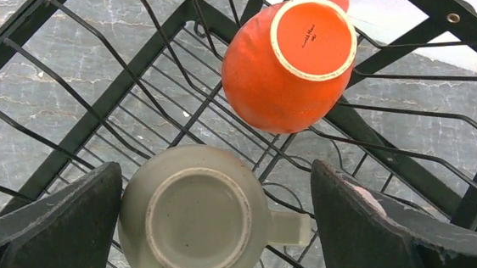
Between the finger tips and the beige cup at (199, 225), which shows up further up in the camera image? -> the finger tips
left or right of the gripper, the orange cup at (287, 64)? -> right
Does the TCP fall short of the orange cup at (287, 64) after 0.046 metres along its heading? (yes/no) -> no
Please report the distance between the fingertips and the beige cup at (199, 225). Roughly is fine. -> 2 centimetres
